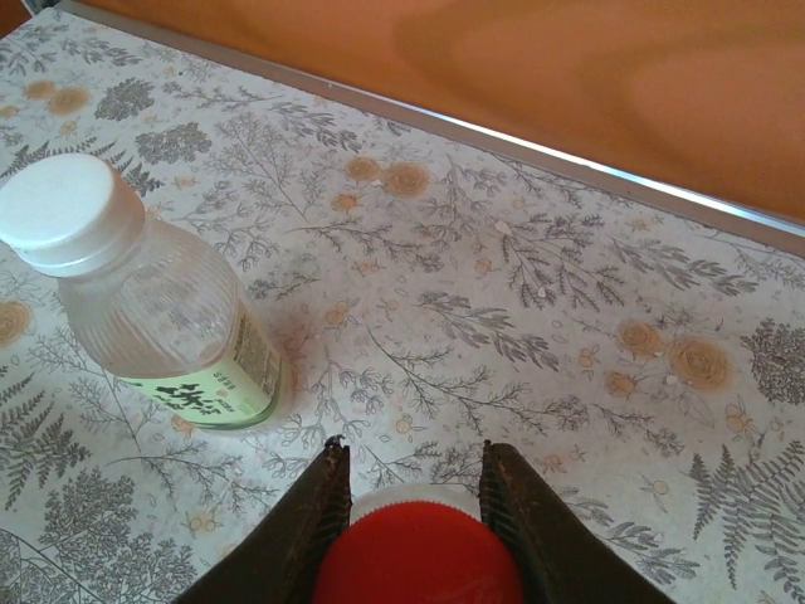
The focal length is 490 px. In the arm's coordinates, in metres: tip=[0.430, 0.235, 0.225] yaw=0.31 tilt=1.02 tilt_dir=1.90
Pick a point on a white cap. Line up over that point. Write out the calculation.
White cap: at (66, 212)
Going straight down, the gripper lands at: (428, 557)
Gap right in the image ~ -0.106 m
Gap up in the image ~ 0.082 m
Image right, in the arm's axes = (cos(yaw), sin(yaw)) = (cos(0.31), sin(0.31)) = (0.952, 0.305)
Image up, in the arm's axes = (-sin(yaw), cos(yaw)) = (-0.305, 0.952)
Move = gap right * image right + gap up * image up = -0.106 * (0.952, 0.305) + 0.082 * (-0.305, 0.952) = (-0.126, 0.046) m
New position = tip + move = (0.430, 0.235) + (-0.126, 0.046) = (0.304, 0.281) m
Length of the move = sqrt((-0.126)**2 + 0.046**2) = 0.134 m
Lined up to begin with (within 0.02 m)? 0.134 >= 0.02, so no
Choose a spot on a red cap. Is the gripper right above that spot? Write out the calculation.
Red cap: at (418, 564)
Going straight down, the gripper lands at: (428, 557)
Gap right in the image ~ 0.001 m
Gap up in the image ~ -0.018 m
Image right, in the arm's axes = (cos(yaw), sin(yaw)) = (cos(0.31), sin(0.31)) = (0.952, 0.305)
Image up, in the arm's axes = (-sin(yaw), cos(yaw)) = (-0.305, 0.952)
Move = gap right * image right + gap up * image up = 0.001 * (0.952, 0.305) + (-0.018) * (-0.305, 0.952) = (0.006, -0.017) m
New position = tip + move = (0.430, 0.235) + (0.006, -0.017) = (0.436, 0.218) m
Length of the move = sqrt(0.006**2 + (-0.017)**2) = 0.018 m
Lined up (within 0.02 m)? 0.018 < 0.02, so yes
